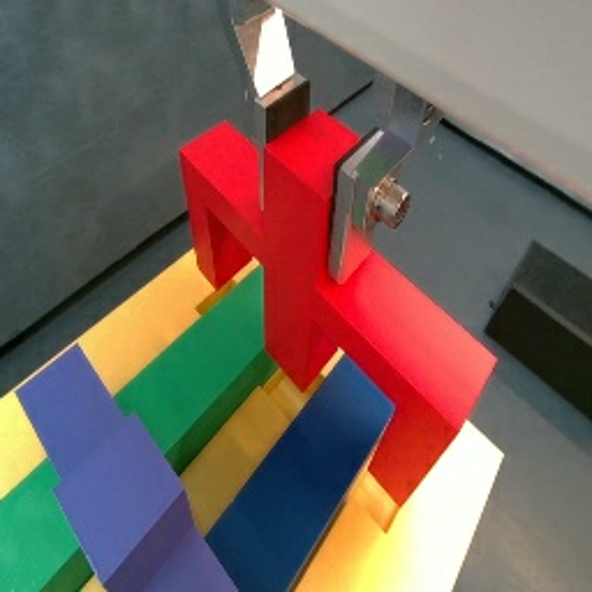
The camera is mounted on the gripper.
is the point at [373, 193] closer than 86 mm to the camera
Nope
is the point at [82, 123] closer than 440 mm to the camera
Yep
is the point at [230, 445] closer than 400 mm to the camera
Yep
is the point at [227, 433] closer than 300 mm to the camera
Yep
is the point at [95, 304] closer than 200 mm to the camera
Nope
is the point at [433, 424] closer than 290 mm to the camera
Yep
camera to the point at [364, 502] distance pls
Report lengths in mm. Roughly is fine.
231 mm
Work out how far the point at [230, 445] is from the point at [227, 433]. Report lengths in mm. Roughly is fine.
5 mm
